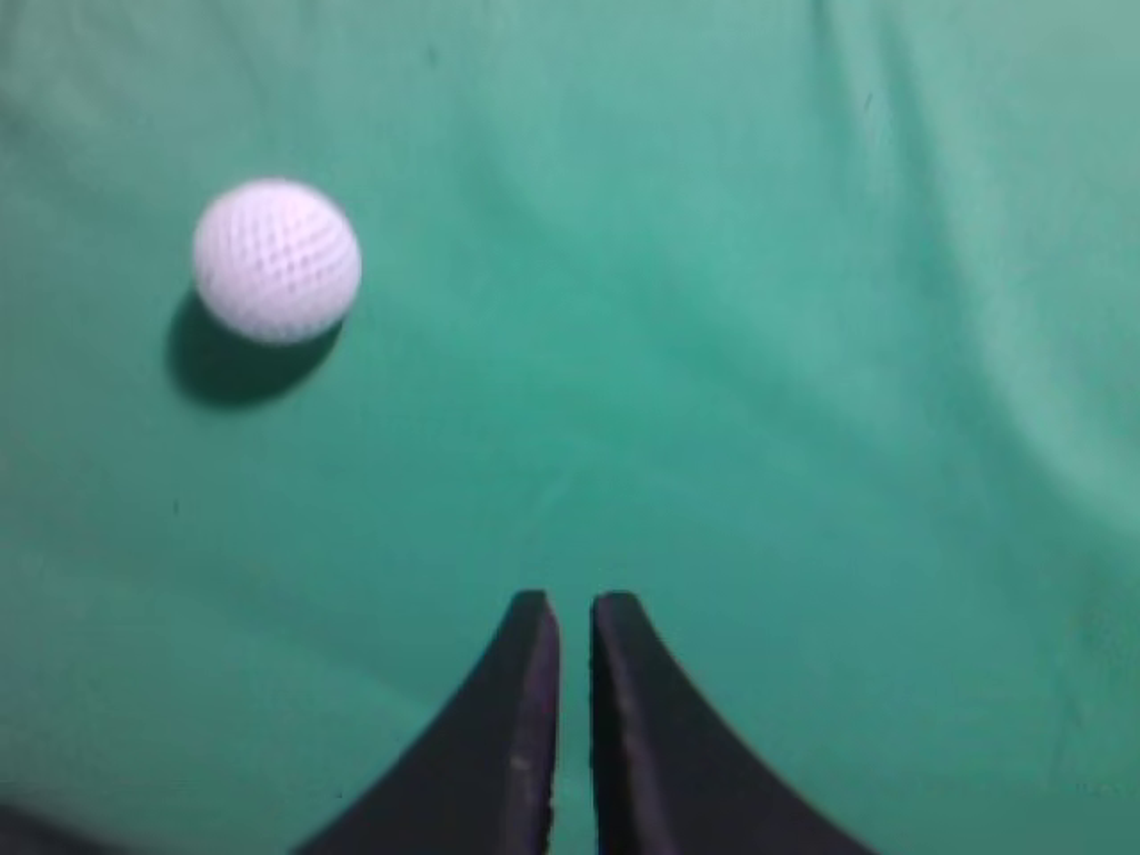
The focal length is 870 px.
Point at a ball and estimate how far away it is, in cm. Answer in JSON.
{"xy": [275, 241], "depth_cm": 19.9}
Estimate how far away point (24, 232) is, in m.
0.241
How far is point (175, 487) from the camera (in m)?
0.237
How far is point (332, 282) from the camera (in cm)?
20.8
